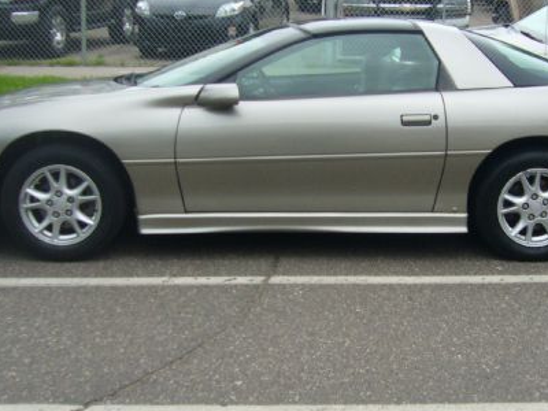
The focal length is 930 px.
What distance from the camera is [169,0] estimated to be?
13093 millimetres

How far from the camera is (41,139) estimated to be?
5558 mm

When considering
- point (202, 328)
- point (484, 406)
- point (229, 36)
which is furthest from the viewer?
point (229, 36)

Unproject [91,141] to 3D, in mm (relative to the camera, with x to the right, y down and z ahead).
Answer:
(-1076, -377, 5535)

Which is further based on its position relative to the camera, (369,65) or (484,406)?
(369,65)

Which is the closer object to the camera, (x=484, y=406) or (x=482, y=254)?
(x=484, y=406)

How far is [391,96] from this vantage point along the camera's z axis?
5575mm

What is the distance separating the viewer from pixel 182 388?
13.2ft

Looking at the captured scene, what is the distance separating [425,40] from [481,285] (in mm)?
1574

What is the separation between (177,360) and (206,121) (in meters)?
1.70

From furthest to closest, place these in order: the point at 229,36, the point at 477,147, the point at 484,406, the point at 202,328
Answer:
the point at 229,36
the point at 477,147
the point at 202,328
the point at 484,406

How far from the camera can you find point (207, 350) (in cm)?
440

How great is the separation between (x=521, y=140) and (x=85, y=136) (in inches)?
102

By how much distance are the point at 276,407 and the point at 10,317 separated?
5.59ft

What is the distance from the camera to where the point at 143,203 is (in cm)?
555

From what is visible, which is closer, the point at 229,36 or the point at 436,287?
the point at 436,287

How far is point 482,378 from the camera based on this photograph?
408 cm

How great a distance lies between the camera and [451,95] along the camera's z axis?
18.3 ft

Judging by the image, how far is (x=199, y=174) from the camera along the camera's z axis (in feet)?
18.0

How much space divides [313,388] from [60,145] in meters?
2.38

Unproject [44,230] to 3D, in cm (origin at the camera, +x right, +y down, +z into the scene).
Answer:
(-136, 15, 563)

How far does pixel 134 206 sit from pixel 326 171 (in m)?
1.17

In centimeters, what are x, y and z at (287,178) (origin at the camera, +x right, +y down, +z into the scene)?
(8, -16, 551)
